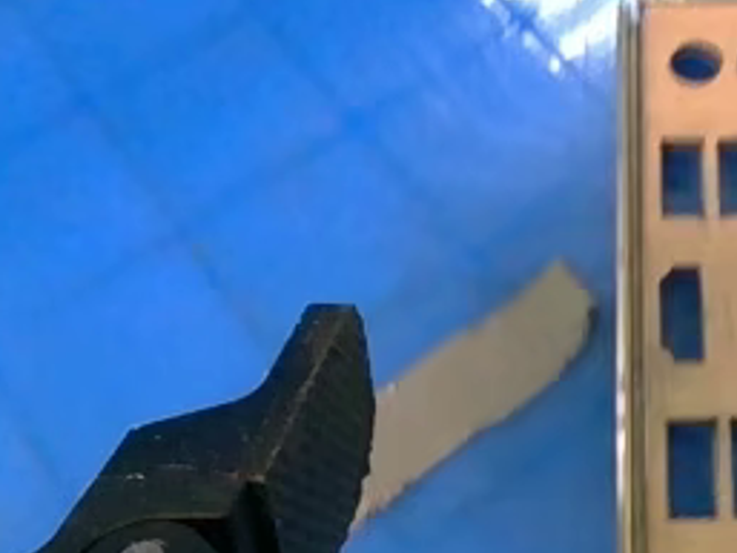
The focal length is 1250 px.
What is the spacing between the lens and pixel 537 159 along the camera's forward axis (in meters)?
0.17

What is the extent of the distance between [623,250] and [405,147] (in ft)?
0.12

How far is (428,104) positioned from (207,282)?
0.04 meters

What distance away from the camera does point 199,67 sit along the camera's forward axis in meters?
0.19

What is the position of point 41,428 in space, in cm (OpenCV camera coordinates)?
(-3.8, 1.9, 16.7)

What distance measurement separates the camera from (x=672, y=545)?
0.465 feet

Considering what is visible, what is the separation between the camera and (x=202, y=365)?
0.546 feet

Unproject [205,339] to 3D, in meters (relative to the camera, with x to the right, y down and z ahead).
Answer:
(-0.019, 0.008, 0.168)

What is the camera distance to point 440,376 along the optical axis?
0.522ft

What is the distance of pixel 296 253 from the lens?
6.77 inches

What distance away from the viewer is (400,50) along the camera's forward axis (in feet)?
0.61

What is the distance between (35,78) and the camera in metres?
0.20

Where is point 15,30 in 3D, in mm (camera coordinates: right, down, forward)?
(-50, -36, 200)

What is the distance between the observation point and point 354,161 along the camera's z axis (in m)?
0.18
